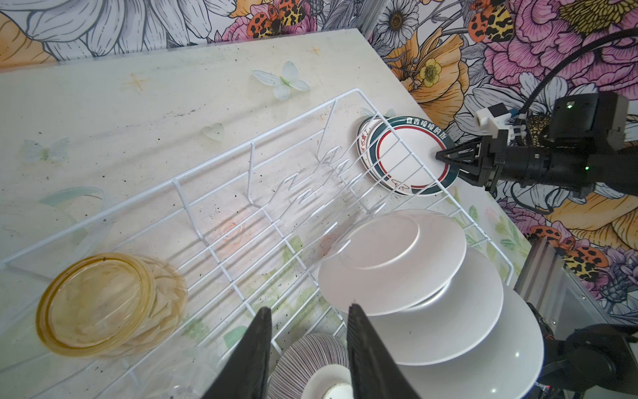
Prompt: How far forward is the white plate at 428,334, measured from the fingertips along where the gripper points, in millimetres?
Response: Around 67 millimetres forward.

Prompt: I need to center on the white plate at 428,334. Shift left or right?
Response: Right, that's it.

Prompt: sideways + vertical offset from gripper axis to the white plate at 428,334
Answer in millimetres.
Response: It's 111 millimetres right and 115 millimetres down.

